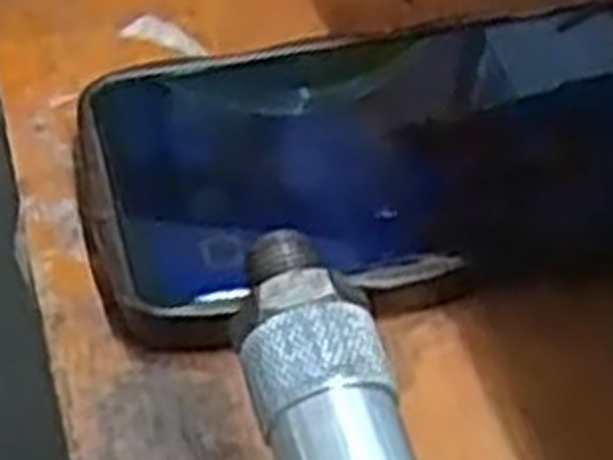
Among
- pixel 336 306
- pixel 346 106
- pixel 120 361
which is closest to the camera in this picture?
pixel 336 306

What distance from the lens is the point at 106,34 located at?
37.3 centimetres

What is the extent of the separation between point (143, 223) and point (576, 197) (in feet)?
0.342

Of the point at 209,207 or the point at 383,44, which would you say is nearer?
the point at 209,207

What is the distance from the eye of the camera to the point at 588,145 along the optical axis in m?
0.346

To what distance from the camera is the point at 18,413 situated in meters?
1.127

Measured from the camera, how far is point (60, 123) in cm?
35.4

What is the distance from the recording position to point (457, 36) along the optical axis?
35.6 cm

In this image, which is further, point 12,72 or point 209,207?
point 12,72

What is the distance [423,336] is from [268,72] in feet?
0.268

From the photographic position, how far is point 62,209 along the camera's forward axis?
33.6 cm

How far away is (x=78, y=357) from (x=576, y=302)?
4.51 inches

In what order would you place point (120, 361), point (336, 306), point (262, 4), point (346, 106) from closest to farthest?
point (336, 306) < point (120, 361) < point (346, 106) < point (262, 4)

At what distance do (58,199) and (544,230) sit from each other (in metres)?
0.118

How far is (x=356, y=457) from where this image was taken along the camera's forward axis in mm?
216

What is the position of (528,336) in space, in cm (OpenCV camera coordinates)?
(5.0, 2.4, 31.8)

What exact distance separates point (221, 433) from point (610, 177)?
0.380 feet

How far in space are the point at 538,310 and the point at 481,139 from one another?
1.78 inches

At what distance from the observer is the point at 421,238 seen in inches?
12.76

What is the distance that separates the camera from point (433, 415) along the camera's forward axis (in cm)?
30.6

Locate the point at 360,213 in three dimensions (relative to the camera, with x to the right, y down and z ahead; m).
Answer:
(0.012, -0.004, 0.324)

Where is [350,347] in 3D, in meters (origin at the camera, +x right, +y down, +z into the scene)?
(0.007, 0.019, 0.227)

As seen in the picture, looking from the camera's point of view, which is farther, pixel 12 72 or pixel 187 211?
pixel 12 72
